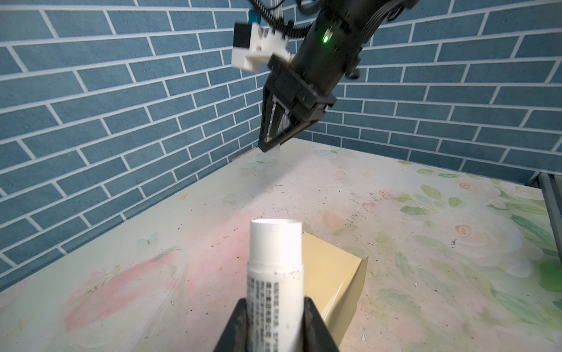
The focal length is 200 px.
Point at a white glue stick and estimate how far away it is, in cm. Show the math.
Position in the image: (276, 270)
Edge pixels: (247, 285), (303, 285)
Span in the image = 303 - 247 = 56 px
True span ≈ 2.3 cm
Depth = focal length × true span / span in the image = 200 × 2.3 / 56 = 8.2 cm
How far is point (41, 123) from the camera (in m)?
0.363
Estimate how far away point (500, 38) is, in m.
0.397
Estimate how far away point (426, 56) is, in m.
0.477
